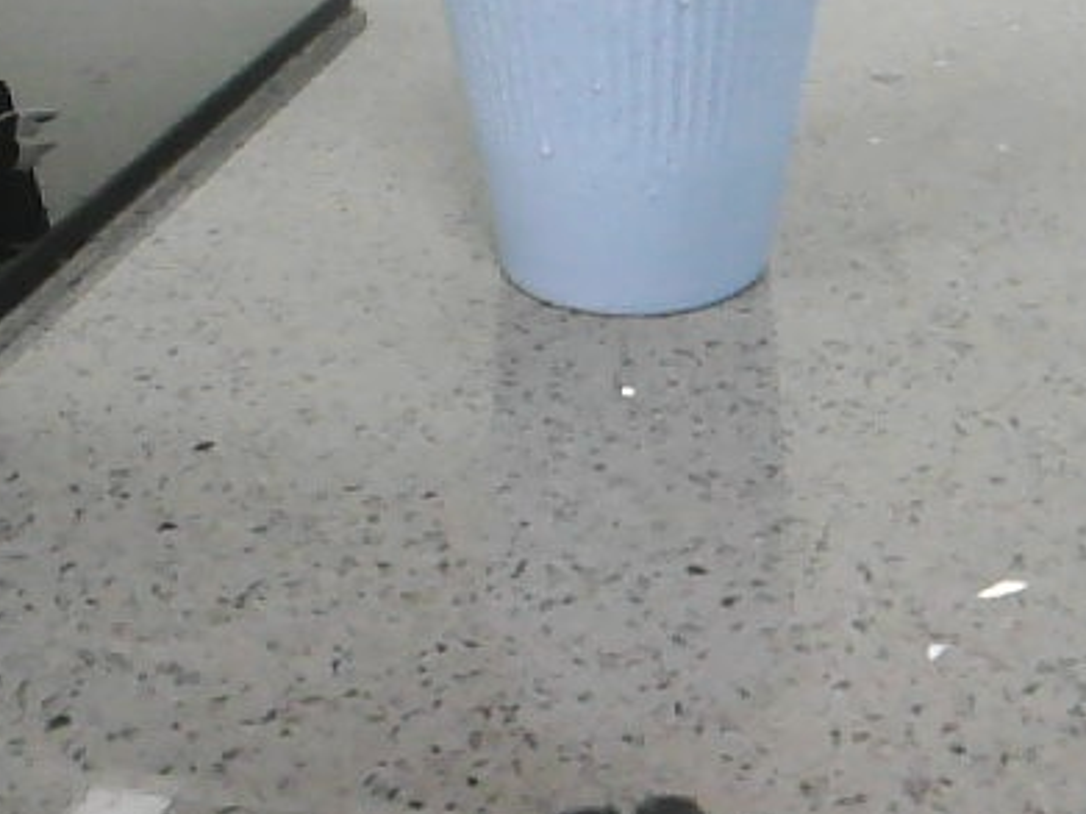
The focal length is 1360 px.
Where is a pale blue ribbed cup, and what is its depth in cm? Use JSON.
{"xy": [631, 31], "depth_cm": 22.9}
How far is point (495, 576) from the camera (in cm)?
20.3
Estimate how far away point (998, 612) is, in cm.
19.6
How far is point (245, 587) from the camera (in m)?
0.201
